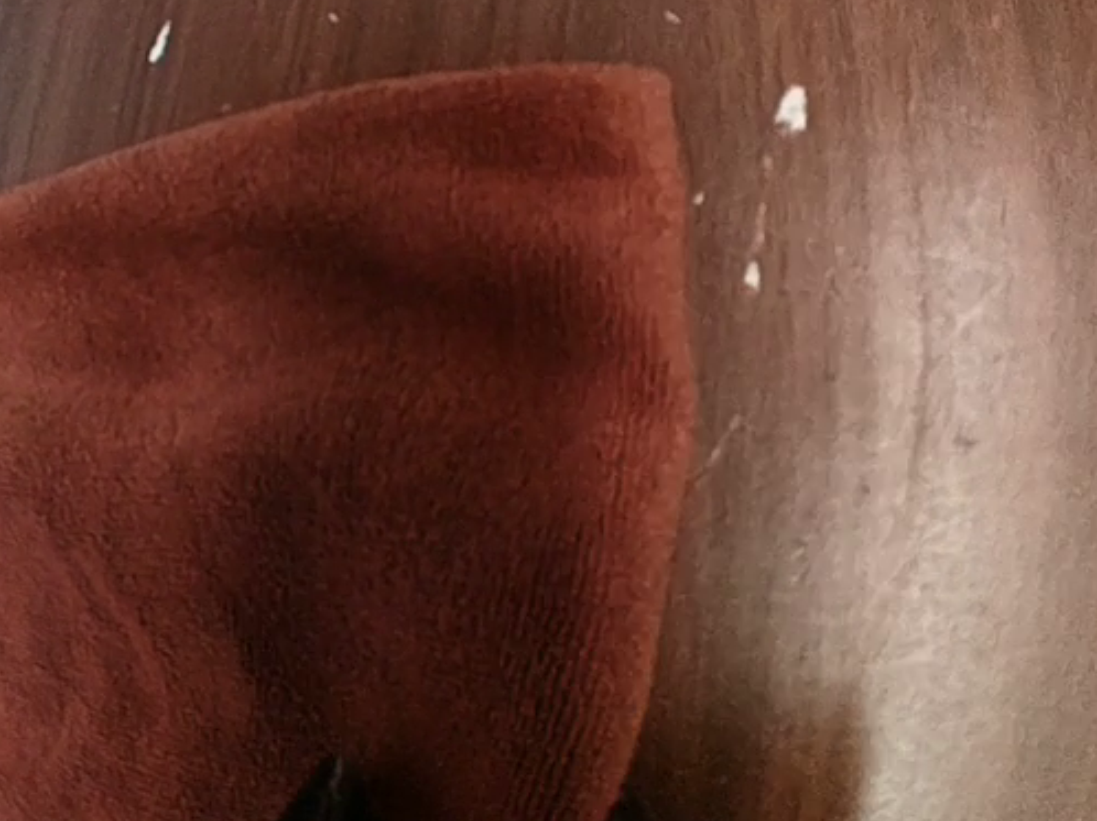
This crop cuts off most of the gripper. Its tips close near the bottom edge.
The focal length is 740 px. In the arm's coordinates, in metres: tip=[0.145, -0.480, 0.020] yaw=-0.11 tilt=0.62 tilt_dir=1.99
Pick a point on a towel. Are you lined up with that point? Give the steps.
Towel: pixel (230, 454)
Where the gripper would land, going straight down: (464, 793)
Error right in the picture ~ -0.036 m
Error up in the picture ~ 0.047 m
Picture right, in the arm's axes = (cos(yaw), sin(yaw)) = (cos(-0.11), sin(-0.11)) = (0.994, -0.110)
Picture up, in the arm's axes = (-sin(yaw), cos(yaw)) = (0.110, 0.994)
Move = error right * picture right + error up * picture up = -0.036 * (0.994, -0.110) + 0.047 * (0.110, 0.994) = (-0.031, 0.051) m
Goal = tip + move = (0.145, -0.480) + (-0.031, 0.051) = (0.114, -0.429) m
Length of the move = sqrt((-0.031)**2 + 0.051**2) = 0.060 m
Lined up (within 0.02 m)? 0.060 >= 0.02, so no
